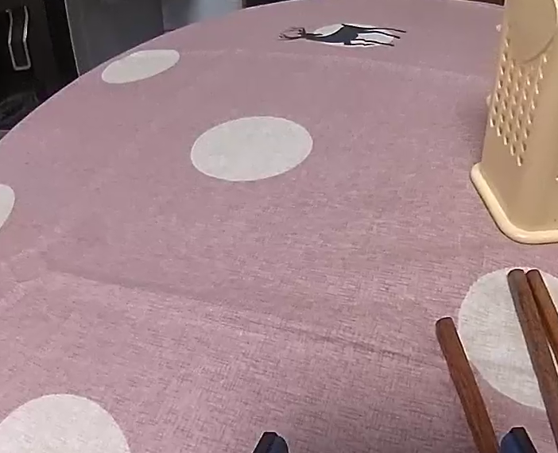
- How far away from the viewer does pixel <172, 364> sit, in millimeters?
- approximately 175 millimeters
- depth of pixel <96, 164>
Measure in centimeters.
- approximately 28.9 centimeters
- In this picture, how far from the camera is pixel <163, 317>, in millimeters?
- approximately 192 millimeters
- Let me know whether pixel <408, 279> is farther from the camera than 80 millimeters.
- yep
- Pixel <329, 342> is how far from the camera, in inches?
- approximately 6.9 inches
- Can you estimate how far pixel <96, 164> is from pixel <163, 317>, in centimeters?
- approximately 14.0 centimeters
